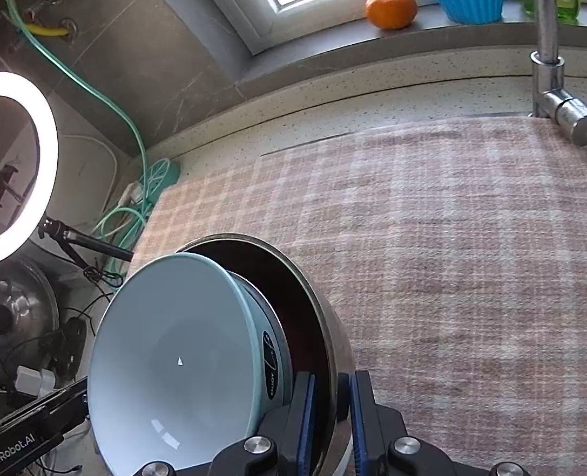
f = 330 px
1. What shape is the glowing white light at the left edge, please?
It is shaped like a ring, with only part of it in view.
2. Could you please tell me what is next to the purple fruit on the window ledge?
The fruit on the ledge is orange rather than purple, and a blue ridged container is next to it.
3. Determine the distance from the point at column 416, row 298 to the steel bowl at column 324, row 330. (Unit: mm) No need to be exact.
151 millimeters
4. Estimate how far from the lens the point at column 538, row 333 is. (Unit: mm) No need to be exact.
184 millimeters
5. Which lies at a shorter distance from the camera: the steel bowl at column 324, row 330 or the point at column 268, row 275?
the steel bowl at column 324, row 330
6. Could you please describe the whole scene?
A pale blue bowl and a metal bowl are close to the dark gripper fingers, above a surface covered with a checked cloth. Behind the cloth is a window ledge with a few items on it, and a metal fixture stands at the right. On the left there are cables, a green cord and part of a glowing white ring.
